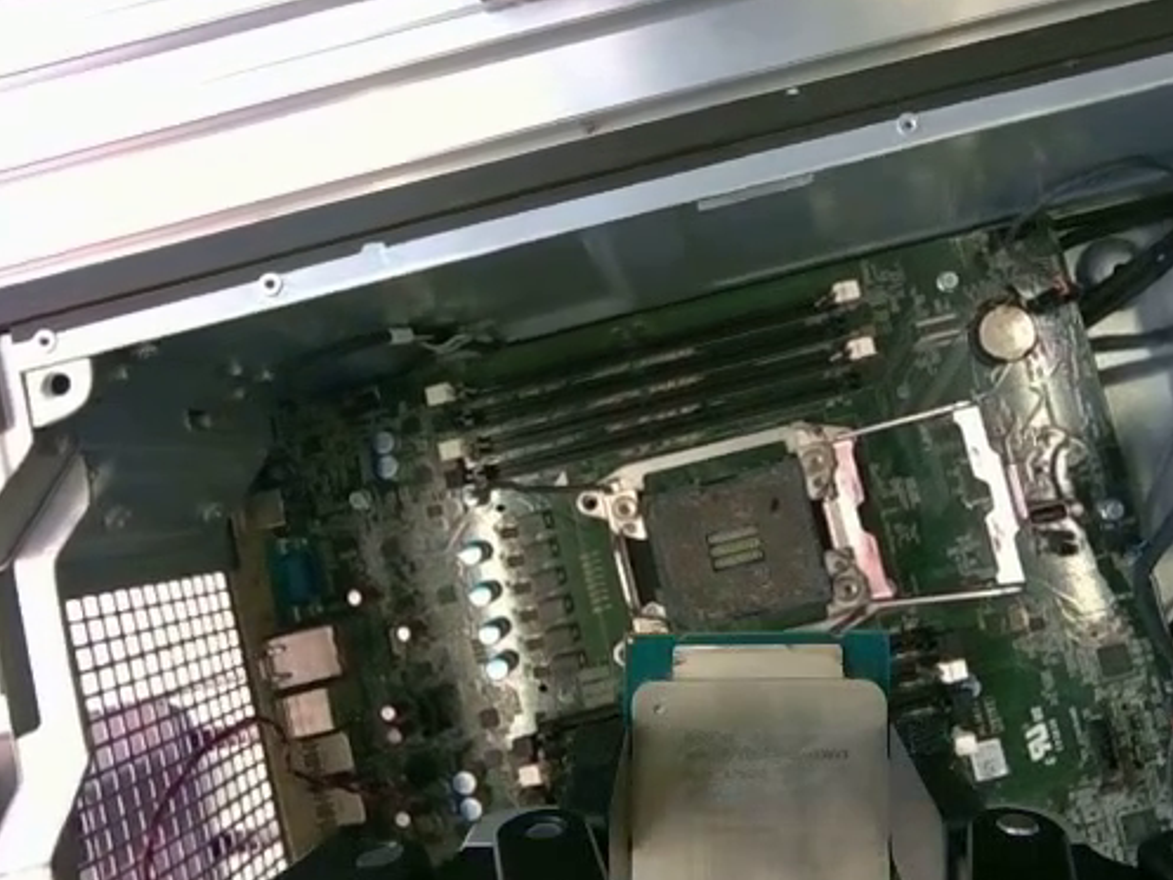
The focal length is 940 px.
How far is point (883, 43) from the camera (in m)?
0.373
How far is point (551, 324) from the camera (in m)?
0.342
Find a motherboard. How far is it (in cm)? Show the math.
Location: (862, 442)
Edges: (272, 683), (1134, 530)
Apparent span = sqrt((1134 - 272)**2 + (683 - 530)**2) = 875 px
Real span ~ 30.1 cm
Distance from the camera = focal length * real span / apparent span = 940 * 30.1 / 875 = 32.3 cm
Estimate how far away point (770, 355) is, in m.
0.340
